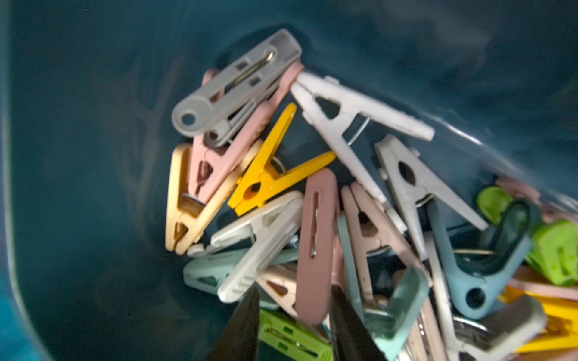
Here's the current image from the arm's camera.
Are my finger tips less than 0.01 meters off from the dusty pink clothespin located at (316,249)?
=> No.
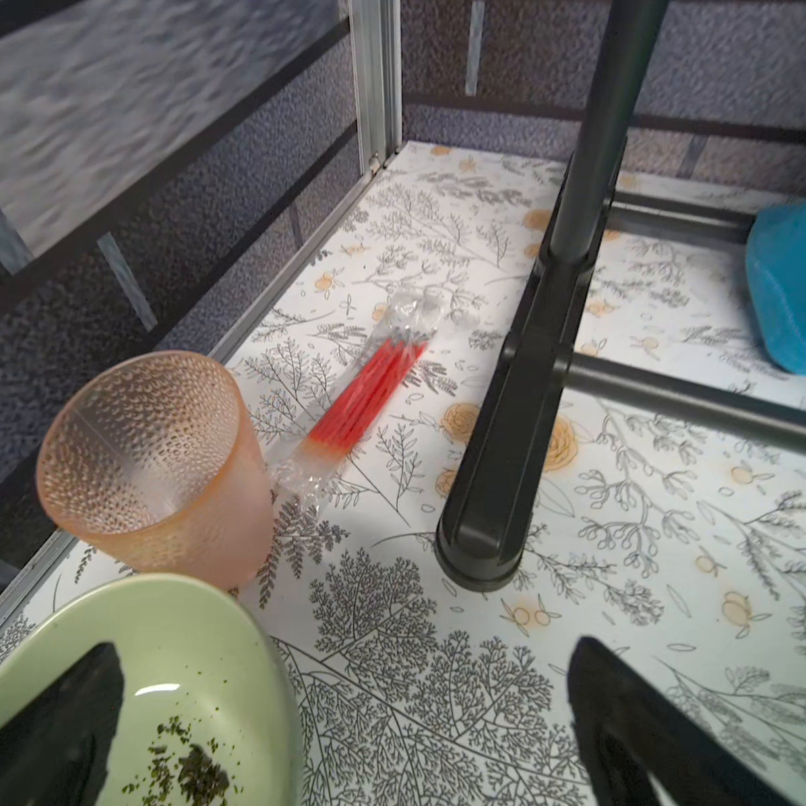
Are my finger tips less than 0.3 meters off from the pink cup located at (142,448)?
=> Yes.
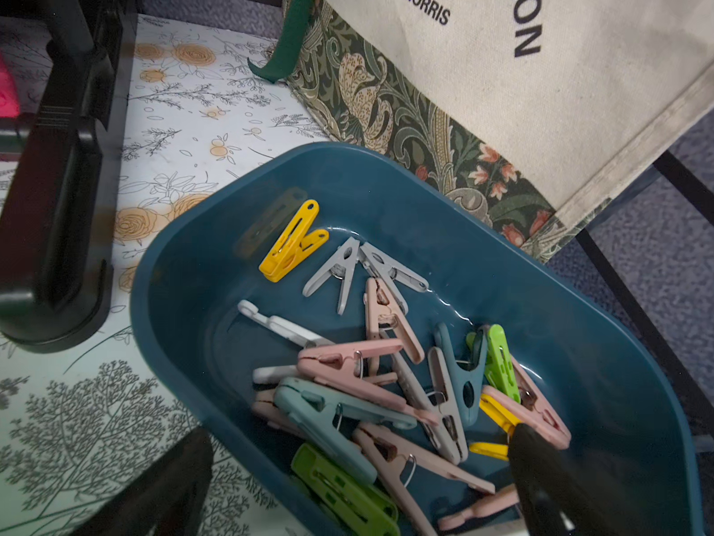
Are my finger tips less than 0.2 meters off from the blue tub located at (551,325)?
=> Yes.
